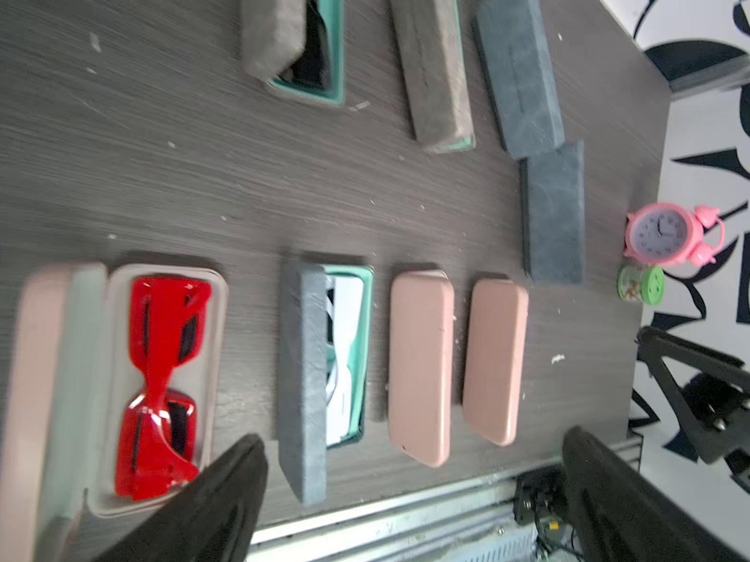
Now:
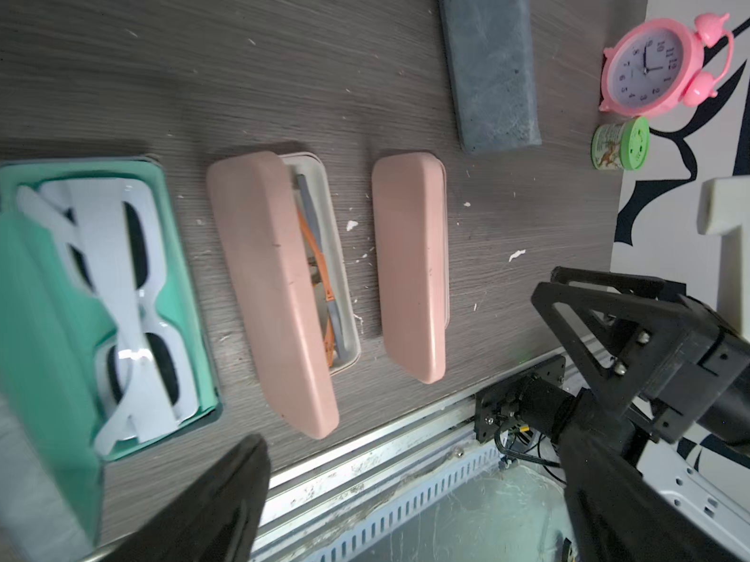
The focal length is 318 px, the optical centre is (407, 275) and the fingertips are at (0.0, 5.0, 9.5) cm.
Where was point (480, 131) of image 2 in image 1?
[544, 268]
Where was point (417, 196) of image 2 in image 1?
[511, 309]
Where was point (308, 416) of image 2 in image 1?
[430, 447]
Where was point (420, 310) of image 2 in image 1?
[504, 386]
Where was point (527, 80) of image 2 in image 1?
[580, 245]
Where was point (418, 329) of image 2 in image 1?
[500, 400]
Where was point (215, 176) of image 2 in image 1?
[400, 280]
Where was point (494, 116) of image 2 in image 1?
[555, 261]
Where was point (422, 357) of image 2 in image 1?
[500, 422]
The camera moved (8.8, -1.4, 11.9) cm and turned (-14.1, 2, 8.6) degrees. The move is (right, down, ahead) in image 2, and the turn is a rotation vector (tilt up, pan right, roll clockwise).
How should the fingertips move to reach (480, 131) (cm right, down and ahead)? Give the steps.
Match in image 1: (544, 268)
Lens distortion: small
Without the rotation = (544, 268) rotated by (14.1, -2, -8.6) degrees = (528, 168)
Parallax in x = 528 - 480 = 48 px
Pixels from centre = 528 - 407 = 121 px
Depth = (focal length × move right - pixels from centre × move ahead) / parallax = (318 × 8.8 - 121 × 11.9) / 48 = (2798.4 - 1439.9) / 48 = 1358.5 / 48 = 28.3 cm
Right of the camera ≈ 6.5 cm
Down from the camera ≈ -12.0 cm
Offset = (right, down, depth) - fingertips = (6.5, -12.0, 28.3) - (0.0, 5.0, 9.5) = (6.5, -17.0, 18.8) cm
Between the fingers? no
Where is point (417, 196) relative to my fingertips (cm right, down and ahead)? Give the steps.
Match in image 1: (511, 309)
Lens distortion: small
Without the rotation = (511, 309) rotated by (14.1, -2, -8.6) degrees = (498, 215)
Parallax in x = 498 - 417 = 81 px
Pixels from centre = 498 - 407 = 91 px
Depth = (focal length × move right - pixels from centre × move ahead) / parallax = (318 × 8.8 - 91 × 11.9) / 81 = (2798.4 - 1082.9) / 81 = 1715.5 / 81 = 21.2 cm
Right of the camera ≈ 0.7 cm
Down from the camera ≈ -4.9 cm
Offset = (right, down, depth) - fingertips = (0.7, -4.9, 21.2) - (0.0, 5.0, 9.5) = (0.7, -9.9, 11.7) cm
Between the fingers? no
